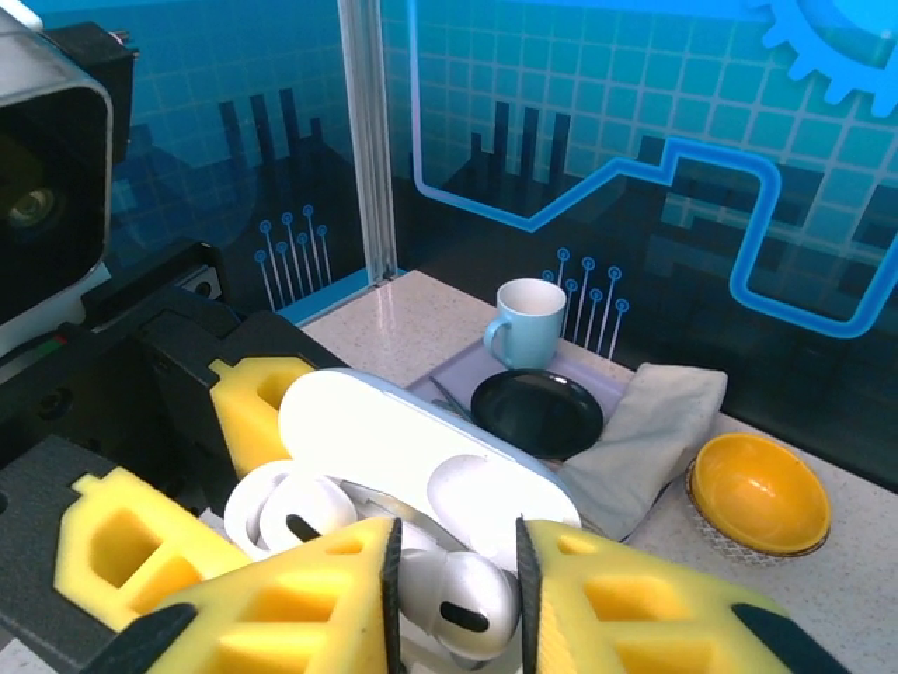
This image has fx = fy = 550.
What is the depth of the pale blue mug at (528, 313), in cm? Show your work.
Physical span ≈ 11.6 cm
Opposite edges: (512, 368), (539, 280)
Span in pixels = √((539 − 512)² + (368 − 280)²) = 92 px
Depth = focal length × physical span / span in pixels = 550 × 11.6 / 92 = 69.3 cm
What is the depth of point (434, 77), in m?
0.731
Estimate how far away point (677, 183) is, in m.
0.581
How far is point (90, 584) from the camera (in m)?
0.082
